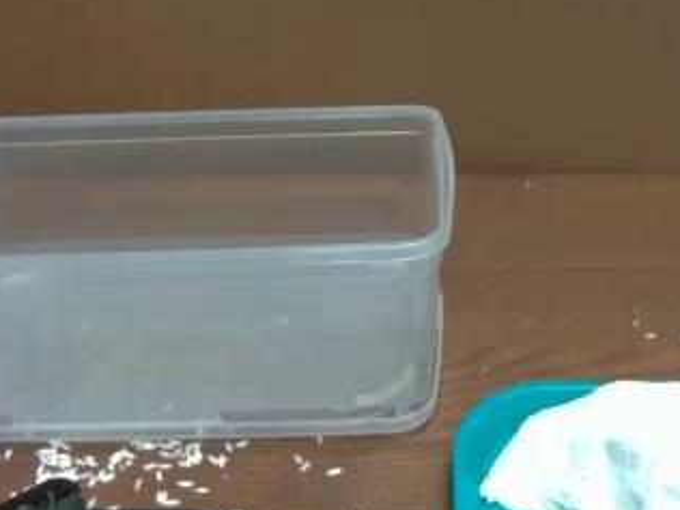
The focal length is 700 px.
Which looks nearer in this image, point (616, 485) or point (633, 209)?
point (616, 485)

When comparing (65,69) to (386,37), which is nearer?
(386,37)

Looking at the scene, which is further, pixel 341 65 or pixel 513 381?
pixel 341 65

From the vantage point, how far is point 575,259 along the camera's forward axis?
0.463 metres

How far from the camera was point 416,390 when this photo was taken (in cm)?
33.6

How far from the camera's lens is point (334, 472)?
1.049 feet

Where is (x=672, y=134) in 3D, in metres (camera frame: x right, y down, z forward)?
(0.280, -0.102, 0.559)

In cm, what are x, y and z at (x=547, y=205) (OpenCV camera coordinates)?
(16.5, -3.9, 53.9)

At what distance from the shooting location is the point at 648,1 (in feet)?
1.684

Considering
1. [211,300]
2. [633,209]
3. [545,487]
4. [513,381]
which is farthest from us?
[633,209]

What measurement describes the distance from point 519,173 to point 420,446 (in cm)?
33.7

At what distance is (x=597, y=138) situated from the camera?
0.574 meters

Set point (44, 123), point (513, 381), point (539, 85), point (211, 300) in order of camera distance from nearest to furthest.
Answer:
point (211, 300) < point (513, 381) < point (44, 123) < point (539, 85)

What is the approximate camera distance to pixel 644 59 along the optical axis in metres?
0.534

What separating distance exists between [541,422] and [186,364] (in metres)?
0.165

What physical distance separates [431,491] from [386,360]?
6.2 cm

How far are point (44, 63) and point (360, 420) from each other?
461mm

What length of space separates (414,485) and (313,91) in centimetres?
38.2

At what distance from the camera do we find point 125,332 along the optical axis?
0.328 metres

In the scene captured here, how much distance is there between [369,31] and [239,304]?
330 millimetres

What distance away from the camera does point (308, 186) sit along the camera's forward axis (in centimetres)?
45.8

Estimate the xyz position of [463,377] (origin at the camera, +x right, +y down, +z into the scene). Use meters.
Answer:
(0.067, 0.066, 0.370)

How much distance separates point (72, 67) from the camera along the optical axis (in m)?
0.630
